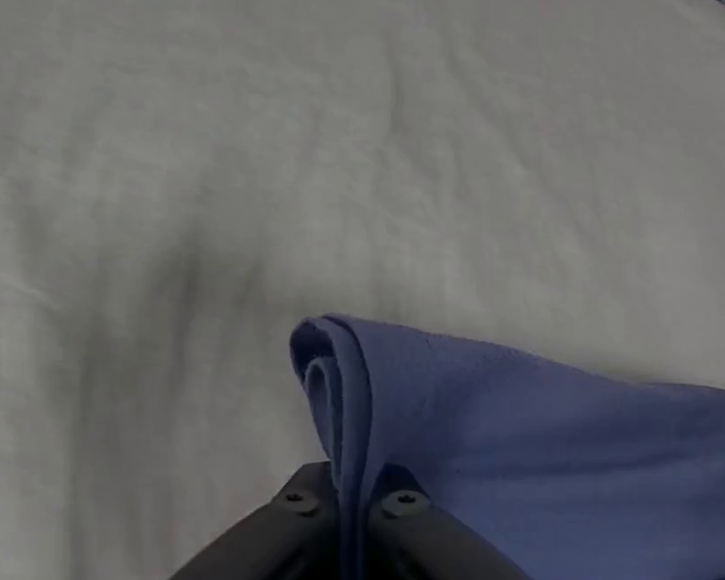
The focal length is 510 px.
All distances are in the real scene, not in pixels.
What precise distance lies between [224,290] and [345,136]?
4.40 inches

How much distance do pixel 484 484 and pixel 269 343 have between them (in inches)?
4.11

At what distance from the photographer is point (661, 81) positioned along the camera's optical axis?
1.457 feet

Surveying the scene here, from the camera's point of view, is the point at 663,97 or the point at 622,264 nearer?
the point at 622,264

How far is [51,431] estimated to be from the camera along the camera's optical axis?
0.526ft

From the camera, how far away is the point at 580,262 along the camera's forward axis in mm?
283

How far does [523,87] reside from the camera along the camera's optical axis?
340 mm

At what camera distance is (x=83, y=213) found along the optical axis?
0.198 meters

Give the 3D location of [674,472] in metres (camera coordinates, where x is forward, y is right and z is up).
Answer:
(0.220, 0.160, -0.097)

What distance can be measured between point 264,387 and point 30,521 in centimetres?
10.5

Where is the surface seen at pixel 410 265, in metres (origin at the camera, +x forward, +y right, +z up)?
(0.242, 0.023, 0.012)

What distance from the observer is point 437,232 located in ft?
0.841

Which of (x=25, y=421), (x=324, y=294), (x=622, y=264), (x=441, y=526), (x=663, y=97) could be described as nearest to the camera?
(x=441, y=526)

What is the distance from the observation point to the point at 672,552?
20.9 cm

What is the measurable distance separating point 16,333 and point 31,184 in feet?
0.234

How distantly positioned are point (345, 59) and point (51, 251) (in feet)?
0.668

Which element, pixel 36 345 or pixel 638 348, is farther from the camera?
pixel 638 348

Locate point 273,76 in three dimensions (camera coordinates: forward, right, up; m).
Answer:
(0.266, -0.051, 0.120)

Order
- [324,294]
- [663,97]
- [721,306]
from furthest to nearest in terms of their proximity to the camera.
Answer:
[663,97] → [721,306] → [324,294]

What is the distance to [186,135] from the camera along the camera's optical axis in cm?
23.2

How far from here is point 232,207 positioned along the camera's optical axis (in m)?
0.224

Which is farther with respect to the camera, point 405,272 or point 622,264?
point 622,264

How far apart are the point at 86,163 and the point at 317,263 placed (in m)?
0.119
